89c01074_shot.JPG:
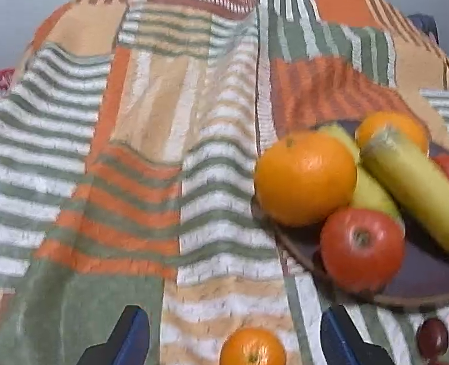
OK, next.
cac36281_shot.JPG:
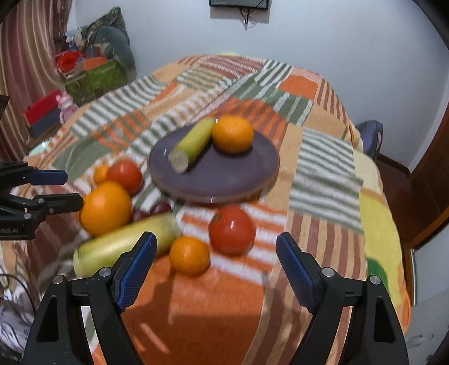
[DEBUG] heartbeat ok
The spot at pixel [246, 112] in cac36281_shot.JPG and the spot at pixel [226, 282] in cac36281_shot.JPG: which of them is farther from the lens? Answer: the spot at pixel [246, 112] in cac36281_shot.JPG
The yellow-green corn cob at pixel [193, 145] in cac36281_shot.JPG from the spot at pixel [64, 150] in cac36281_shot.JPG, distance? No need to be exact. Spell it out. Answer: twenty-six centimetres
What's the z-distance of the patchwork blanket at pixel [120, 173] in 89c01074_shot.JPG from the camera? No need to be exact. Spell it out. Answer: twenty-six centimetres
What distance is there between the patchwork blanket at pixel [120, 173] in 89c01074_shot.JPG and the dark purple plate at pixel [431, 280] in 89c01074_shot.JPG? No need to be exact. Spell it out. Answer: twenty-four centimetres
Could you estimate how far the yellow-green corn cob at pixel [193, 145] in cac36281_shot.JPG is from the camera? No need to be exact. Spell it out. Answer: twenty-five centimetres
